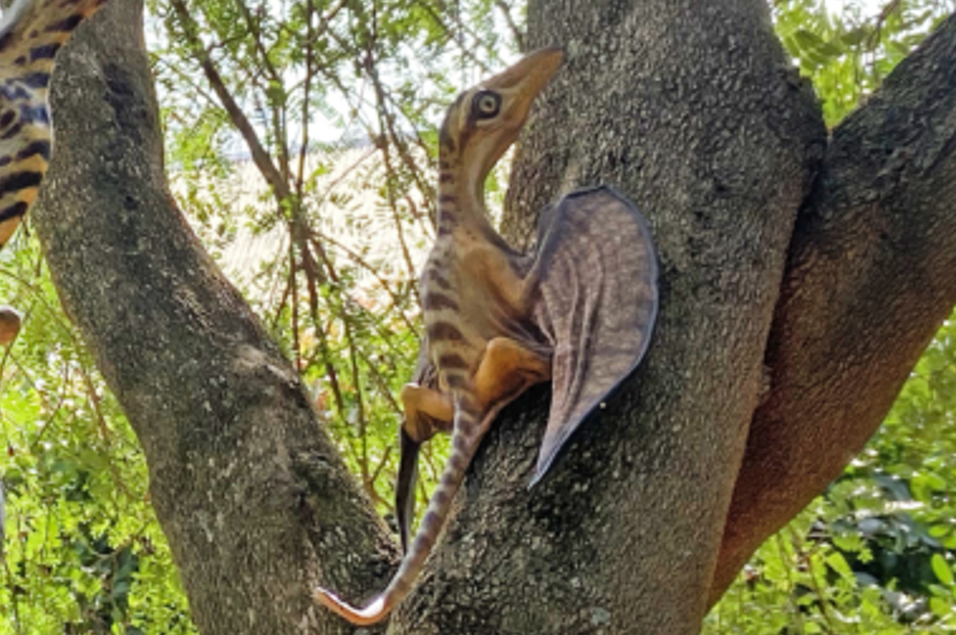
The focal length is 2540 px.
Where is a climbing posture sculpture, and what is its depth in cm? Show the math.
Position in the image: (513, 311)
Opposite edges: (382, 618), (558, 54)
Span in the image = sqrt((558 - 382)^2 + (618 - 54)^2) = 591 px
True span: about 50.0 cm
Depth = focal length * true span / span in the image = 2540 * 50.0 / 591 = 214.9 cm
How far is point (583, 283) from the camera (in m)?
2.09
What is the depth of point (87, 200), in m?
2.56
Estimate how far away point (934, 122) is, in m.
2.13
